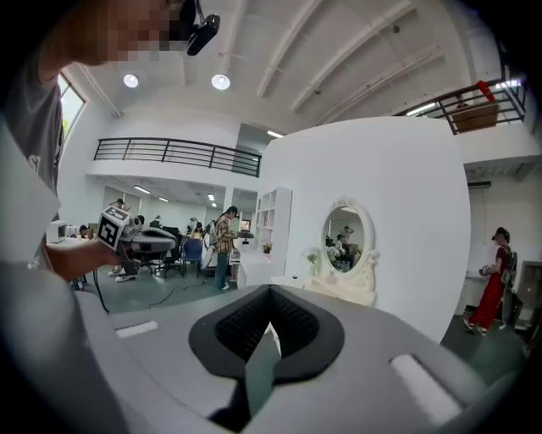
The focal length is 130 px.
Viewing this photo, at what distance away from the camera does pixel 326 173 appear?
4.271ft

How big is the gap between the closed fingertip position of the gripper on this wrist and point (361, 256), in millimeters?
1004

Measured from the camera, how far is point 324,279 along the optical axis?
3.440ft

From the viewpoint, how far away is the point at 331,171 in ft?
4.049

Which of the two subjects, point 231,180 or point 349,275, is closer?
point 349,275

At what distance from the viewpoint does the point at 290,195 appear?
2004mm

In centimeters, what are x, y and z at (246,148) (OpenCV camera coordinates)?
(-119.0, -337.8, 564.2)

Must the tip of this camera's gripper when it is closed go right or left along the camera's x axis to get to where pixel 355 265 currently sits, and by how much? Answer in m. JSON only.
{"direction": "right", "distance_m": 0.666}

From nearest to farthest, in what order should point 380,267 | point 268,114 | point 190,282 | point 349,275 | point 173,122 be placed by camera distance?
1. point 380,267
2. point 349,275
3. point 190,282
4. point 173,122
5. point 268,114

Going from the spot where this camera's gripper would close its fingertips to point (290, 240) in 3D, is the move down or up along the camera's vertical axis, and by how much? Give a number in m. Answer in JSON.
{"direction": "down", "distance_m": 0.268}

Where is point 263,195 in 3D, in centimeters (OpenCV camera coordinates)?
(-15.3, -46.2, 247.7)

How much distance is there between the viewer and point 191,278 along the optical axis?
7.882ft

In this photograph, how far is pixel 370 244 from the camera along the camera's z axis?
771 millimetres

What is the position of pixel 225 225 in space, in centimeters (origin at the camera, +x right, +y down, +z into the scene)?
(-82.4, 12.6, 221.5)

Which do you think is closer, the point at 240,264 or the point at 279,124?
the point at 240,264

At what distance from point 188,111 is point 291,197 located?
4961 millimetres

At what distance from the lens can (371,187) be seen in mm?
823

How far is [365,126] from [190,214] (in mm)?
7991

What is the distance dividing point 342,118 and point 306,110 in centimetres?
151.7

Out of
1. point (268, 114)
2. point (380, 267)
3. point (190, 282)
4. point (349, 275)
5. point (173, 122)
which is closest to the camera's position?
point (380, 267)

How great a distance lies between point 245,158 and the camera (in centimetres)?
398.6

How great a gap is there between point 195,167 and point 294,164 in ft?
10.063

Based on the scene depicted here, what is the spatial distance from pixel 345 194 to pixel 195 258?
3147 millimetres

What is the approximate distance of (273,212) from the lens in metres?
2.074

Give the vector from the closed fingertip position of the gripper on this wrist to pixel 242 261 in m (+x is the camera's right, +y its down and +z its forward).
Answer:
(-0.475, 0.656, 1.932)

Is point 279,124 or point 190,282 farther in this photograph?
point 279,124

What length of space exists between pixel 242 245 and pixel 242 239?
0.148 metres
